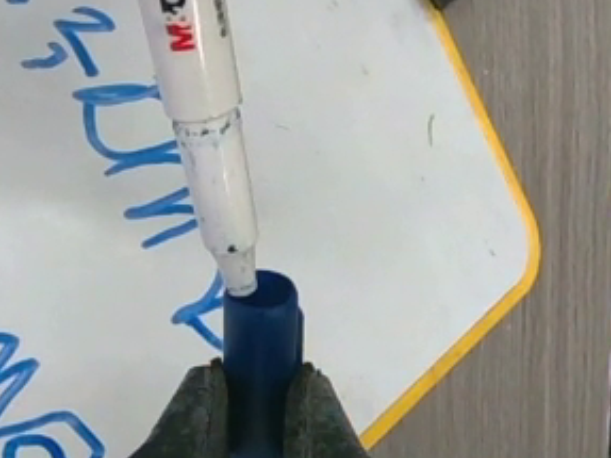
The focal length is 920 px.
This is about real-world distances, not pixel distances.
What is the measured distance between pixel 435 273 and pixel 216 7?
26.0 cm

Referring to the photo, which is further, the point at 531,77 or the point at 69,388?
the point at 531,77

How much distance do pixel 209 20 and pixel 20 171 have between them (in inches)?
6.54

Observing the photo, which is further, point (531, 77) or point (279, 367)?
point (531, 77)

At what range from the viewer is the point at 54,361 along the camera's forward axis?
0.255 meters

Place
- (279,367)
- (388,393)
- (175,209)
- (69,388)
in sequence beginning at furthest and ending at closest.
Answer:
(388,393) > (175,209) > (69,388) > (279,367)

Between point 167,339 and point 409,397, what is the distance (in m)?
0.103

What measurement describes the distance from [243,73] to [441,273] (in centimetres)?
11.1

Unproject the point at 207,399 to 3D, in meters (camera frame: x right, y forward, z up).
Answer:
(-0.013, 0.121, -0.023)

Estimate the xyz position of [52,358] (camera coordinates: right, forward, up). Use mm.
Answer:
(-71, 255, -37)

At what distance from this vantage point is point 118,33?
0.284m

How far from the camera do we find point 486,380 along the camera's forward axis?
43.1cm

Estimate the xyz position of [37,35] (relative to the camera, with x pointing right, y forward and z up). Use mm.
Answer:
(-78, 268, 56)

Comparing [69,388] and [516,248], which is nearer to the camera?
[69,388]

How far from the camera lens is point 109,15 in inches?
11.18

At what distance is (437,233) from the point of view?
359mm

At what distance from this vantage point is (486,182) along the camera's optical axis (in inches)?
15.04

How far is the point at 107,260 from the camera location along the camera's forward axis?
0.270m

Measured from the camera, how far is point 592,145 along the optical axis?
407 mm

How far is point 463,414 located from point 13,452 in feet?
0.811

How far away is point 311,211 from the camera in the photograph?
0.322 m

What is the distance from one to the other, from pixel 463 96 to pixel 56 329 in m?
0.200

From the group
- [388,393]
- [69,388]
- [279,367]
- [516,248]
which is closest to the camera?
[279,367]
